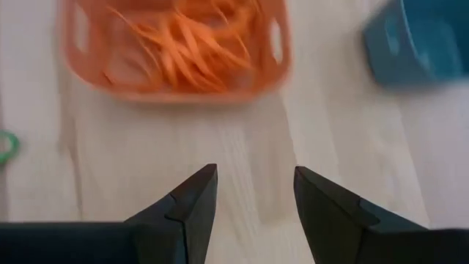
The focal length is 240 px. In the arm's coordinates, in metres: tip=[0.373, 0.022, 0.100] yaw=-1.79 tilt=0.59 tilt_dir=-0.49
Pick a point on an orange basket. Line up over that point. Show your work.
Orange basket: pixel (91, 26)
Spot straight below the gripper: (225, 178)
Gap right in the image ≈ -0.109 m
Gap up in the image ≈ 0.112 m
Image right, in the arm's axes = (cos(yaw), sin(yaw)) = (cos(-1.79), sin(-1.79)) = (-0.217, -0.976)
Image up, in the arm's axes = (-sin(yaw), cos(yaw)) = (0.976, -0.217)
Move = gap right × image right + gap up × image up = -0.109 × (-0.217, -0.976) + 0.112 × (0.976, -0.217) = (0.133, 0.082) m
Target = tip + move = (0.373, 0.022) + (0.133, 0.082) = (0.506, 0.104) m
Distance to move = √(0.133² + 0.082²) = 0.156 m
Already lined up (within 0.02 m)? 0.156 ≥ 0.02, so no
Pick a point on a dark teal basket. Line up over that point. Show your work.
Dark teal basket: pixel (407, 45)
Spot straight below the gripper: (225, 178)
Gap right in the image ≈ 0.159 m
Gap up in the image ≈ 0.118 m
Image right, in the arm's axes = (cos(yaw), sin(yaw)) = (cos(-1.79), sin(-1.79)) = (-0.217, -0.976)
Image up, in the arm's axes = (-sin(yaw), cos(yaw)) = (0.976, -0.217)
Move = gap right × image right + gap up × image up = 0.159 × (-0.217, -0.976) + 0.118 × (0.976, -0.217) = (0.081, -0.181) m
Target = tip + move = (0.373, 0.022) + (0.081, -0.181) = (0.454, -0.159) m
Distance to move = √(0.081² + (-0.181)²) = 0.198 m
Already lined up (within 0.02 m)? 0.198 ≥ 0.02, so no
